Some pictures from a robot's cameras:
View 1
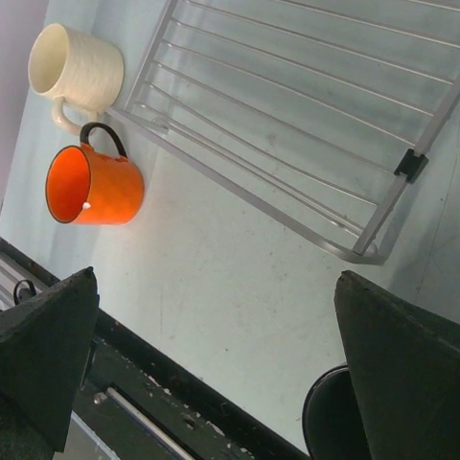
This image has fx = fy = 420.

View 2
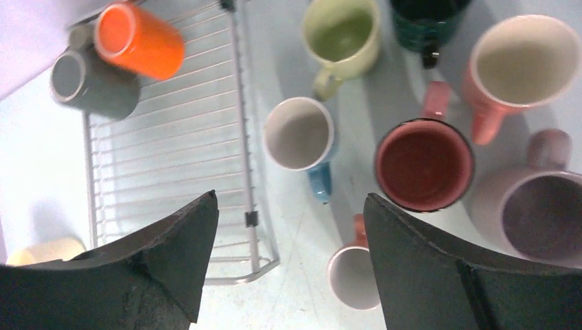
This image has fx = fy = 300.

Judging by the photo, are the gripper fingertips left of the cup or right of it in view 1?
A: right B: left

A

